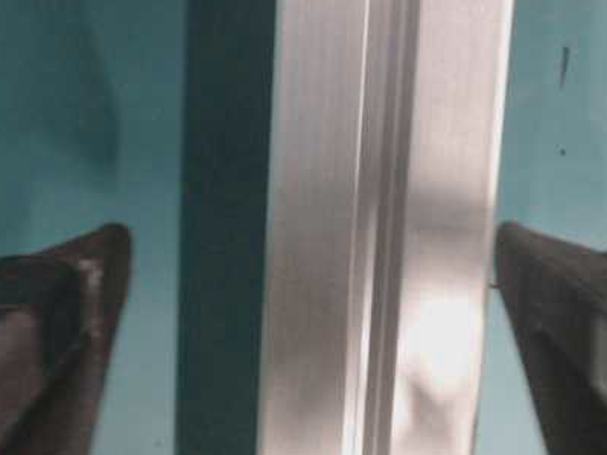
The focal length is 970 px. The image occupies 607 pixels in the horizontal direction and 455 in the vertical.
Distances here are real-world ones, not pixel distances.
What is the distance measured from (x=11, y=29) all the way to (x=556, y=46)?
90 mm

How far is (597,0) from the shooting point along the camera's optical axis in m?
0.158

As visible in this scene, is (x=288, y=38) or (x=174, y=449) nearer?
(x=288, y=38)

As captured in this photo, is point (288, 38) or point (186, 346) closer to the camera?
point (288, 38)

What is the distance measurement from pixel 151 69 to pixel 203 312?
0.042 m

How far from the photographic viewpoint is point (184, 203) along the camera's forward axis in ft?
0.536

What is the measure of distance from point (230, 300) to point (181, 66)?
4.1cm

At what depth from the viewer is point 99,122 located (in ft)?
0.527

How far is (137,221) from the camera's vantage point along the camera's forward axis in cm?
16.4

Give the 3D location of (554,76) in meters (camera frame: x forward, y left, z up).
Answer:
(0.161, -0.042, 0.025)

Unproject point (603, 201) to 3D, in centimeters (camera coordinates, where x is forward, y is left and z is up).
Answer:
(16.5, -5.2, 0.4)

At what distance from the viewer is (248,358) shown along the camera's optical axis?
169mm

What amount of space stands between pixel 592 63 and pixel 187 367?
0.284ft

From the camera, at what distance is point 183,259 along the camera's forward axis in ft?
0.543

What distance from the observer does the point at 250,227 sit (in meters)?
0.164

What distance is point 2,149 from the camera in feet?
0.533

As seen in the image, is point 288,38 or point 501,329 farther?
point 501,329

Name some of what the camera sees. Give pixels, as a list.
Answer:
- rail (385, 177)
